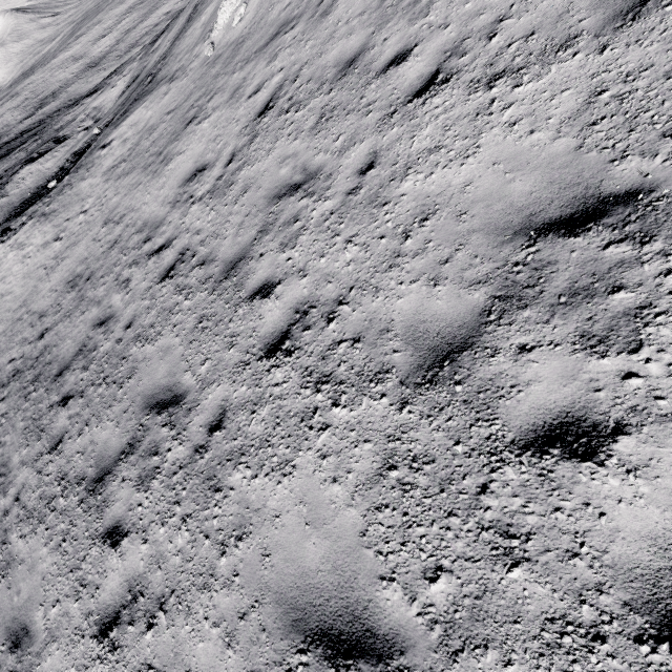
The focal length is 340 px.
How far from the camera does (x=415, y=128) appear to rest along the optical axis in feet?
14.8

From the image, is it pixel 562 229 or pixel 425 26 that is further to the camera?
pixel 425 26

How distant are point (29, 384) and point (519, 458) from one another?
11.6 meters

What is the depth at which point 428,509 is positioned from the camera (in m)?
2.80

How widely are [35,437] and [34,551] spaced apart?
107 inches

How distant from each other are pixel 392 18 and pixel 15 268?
17.9 m

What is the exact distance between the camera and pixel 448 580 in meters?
2.55

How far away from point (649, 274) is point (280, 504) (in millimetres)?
3885

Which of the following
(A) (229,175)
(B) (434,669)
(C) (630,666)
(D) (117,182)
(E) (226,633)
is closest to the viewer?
(C) (630,666)

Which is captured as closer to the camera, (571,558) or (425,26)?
(571,558)

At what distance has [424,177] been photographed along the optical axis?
4.13m

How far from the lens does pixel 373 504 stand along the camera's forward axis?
10.0 feet

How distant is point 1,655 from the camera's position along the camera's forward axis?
522 centimetres

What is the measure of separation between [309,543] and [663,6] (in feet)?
20.4

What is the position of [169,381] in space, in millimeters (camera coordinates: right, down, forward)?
(-2763, 758, 5578)

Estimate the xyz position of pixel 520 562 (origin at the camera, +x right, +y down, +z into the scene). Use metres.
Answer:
(1.30, 1.60, 2.37)

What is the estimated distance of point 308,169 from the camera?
18.4ft

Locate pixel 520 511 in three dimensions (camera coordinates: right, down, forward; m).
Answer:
(1.36, 1.29, 2.47)

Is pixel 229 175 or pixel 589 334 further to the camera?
pixel 229 175

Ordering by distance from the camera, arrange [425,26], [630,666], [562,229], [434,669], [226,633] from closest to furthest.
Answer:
[630,666], [434,669], [562,229], [226,633], [425,26]

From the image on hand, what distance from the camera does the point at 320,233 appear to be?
485cm

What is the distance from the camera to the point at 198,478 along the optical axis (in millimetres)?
4391

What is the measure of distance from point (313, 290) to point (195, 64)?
13293 millimetres
